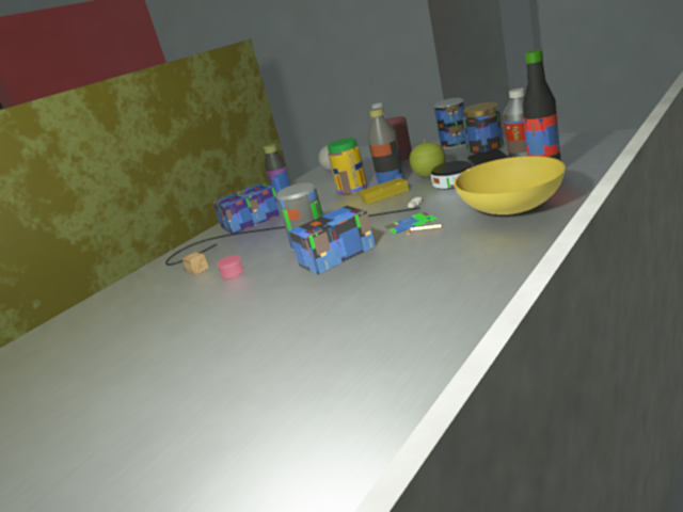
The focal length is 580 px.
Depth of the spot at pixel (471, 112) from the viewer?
~132.2 cm.
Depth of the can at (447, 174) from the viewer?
~117.1 cm.
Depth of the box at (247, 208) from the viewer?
~125.0 cm.
